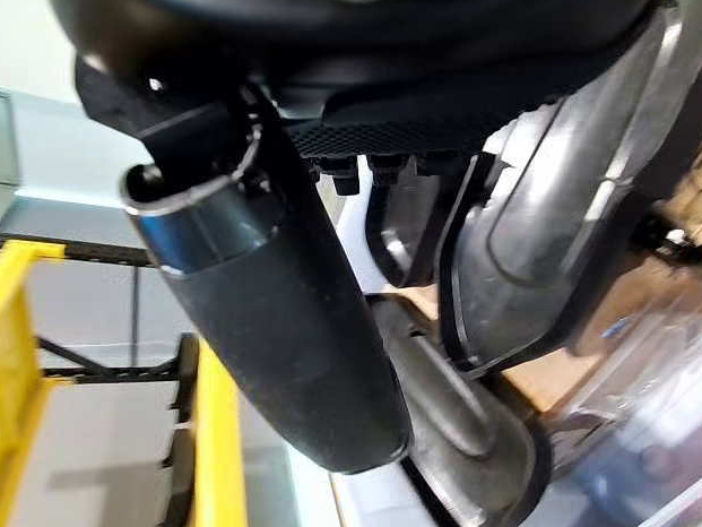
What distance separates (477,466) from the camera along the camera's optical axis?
277 millimetres

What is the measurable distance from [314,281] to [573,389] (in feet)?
0.836

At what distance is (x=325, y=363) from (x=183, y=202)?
0.122ft

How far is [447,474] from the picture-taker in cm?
29.5

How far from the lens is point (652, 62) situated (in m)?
0.152

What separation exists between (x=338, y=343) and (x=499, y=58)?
5.2 centimetres

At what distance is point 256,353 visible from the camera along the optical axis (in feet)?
0.205

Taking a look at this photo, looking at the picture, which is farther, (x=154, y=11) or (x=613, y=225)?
(x=613, y=225)

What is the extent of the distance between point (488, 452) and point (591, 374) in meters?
0.104

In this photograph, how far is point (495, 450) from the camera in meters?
0.270

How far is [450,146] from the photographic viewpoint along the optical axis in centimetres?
7.0

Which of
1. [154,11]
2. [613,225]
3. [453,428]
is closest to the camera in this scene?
[154,11]

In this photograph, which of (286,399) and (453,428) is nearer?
(286,399)

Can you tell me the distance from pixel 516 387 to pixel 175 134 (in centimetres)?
29.6

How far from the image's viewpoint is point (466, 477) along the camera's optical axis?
281 millimetres

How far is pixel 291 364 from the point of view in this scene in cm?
6.4

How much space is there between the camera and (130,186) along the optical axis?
56 mm

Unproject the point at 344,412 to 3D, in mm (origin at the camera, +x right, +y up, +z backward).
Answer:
(-1, -31, -71)

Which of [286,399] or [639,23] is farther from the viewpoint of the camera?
[286,399]

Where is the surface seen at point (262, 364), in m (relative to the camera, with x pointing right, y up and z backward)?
(-0.017, -0.019, -0.064)

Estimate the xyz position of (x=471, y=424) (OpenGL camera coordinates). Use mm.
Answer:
(105, -140, -293)

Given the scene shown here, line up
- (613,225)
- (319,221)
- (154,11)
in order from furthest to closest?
(613,225) > (319,221) > (154,11)

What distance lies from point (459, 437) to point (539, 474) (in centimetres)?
6.8
